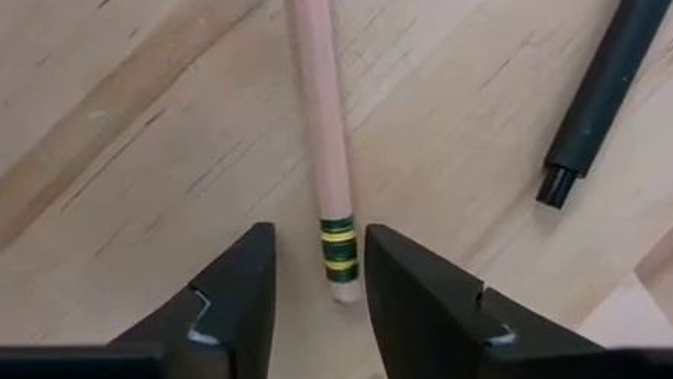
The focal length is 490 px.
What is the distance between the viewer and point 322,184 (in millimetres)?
104

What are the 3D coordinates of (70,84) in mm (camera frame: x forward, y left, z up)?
(84, 48, 19)

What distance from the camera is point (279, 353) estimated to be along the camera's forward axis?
0.110 m

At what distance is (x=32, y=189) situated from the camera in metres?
0.085

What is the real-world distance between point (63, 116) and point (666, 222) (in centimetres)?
14.8

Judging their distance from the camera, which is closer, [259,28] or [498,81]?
[259,28]

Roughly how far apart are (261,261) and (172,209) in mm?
24

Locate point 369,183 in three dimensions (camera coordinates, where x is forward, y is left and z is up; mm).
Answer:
(108, -7, 1)

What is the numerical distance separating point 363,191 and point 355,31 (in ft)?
0.110

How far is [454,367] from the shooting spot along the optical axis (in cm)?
6.7

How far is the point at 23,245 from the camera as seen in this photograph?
0.087m

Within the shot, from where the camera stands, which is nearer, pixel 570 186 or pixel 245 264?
pixel 245 264

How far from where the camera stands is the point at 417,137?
0.109 meters

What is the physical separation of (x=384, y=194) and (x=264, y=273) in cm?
3.8

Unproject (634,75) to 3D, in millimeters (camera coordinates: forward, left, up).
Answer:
(118, -67, 26)

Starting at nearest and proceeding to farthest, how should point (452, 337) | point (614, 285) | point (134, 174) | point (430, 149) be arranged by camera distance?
1. point (452, 337)
2. point (134, 174)
3. point (430, 149)
4. point (614, 285)

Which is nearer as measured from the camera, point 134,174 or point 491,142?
point 134,174

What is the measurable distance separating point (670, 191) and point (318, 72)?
0.332ft

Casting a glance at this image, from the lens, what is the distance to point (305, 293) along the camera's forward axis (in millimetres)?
109

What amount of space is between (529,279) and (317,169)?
0.206 feet

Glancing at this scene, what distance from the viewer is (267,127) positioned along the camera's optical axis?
3.84 inches

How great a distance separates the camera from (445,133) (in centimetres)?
11.1

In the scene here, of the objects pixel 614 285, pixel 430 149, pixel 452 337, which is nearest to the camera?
pixel 452 337
